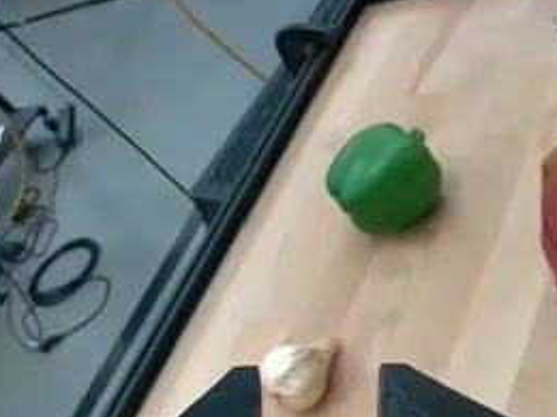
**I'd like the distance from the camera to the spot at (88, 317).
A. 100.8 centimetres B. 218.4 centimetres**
B. 218.4 centimetres

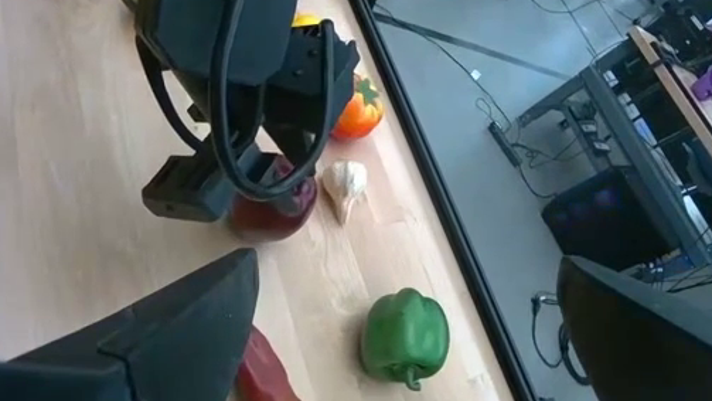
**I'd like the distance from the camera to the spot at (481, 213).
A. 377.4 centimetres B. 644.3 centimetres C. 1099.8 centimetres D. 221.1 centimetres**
D. 221.1 centimetres

